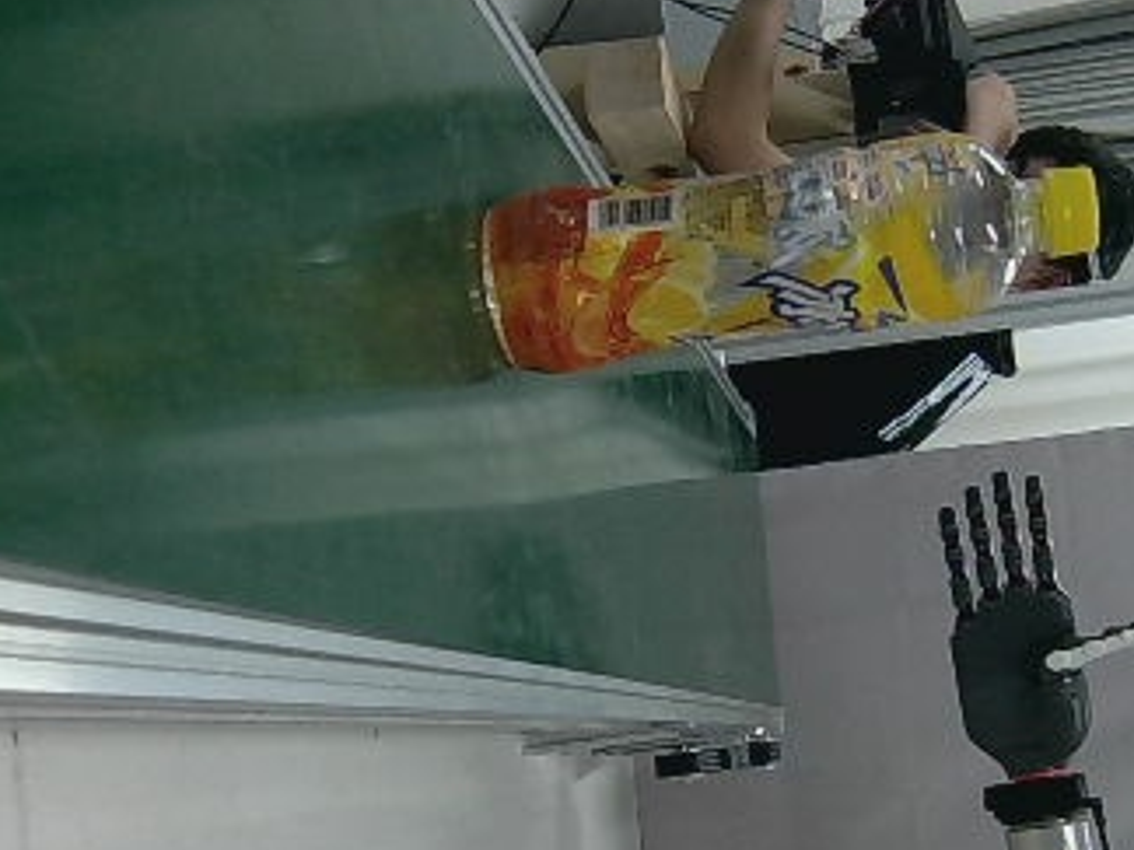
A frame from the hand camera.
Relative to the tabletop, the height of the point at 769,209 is 103 millimetres.
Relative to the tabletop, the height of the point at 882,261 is 141 millimetres.
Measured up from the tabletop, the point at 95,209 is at 0 millimetres.
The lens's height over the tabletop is 141 millimetres.
